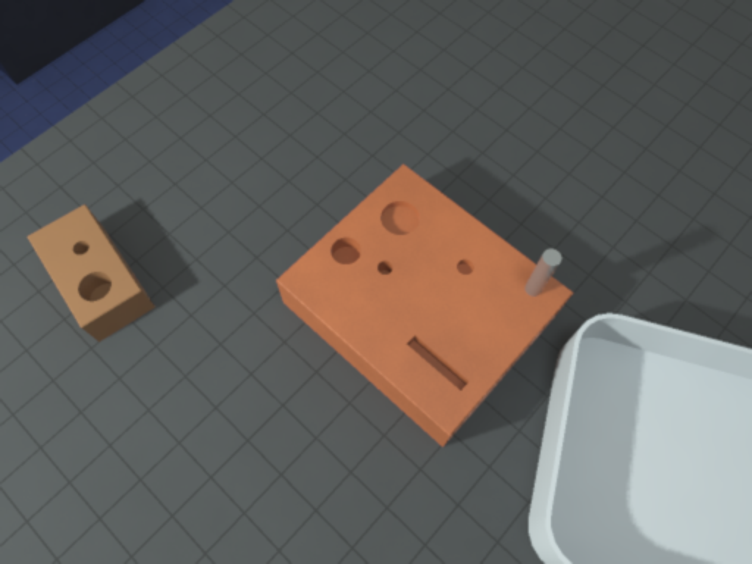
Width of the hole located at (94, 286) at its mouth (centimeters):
1.6
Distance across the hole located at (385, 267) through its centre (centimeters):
0.7
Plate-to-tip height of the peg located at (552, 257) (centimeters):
3.3
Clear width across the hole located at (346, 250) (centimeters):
1.5
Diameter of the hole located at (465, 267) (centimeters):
0.8
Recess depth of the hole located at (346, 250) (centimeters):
1.0
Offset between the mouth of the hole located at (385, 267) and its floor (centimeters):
1.1
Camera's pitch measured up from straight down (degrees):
25
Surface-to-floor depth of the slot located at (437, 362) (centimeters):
0.7
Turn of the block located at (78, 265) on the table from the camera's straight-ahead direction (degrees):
38
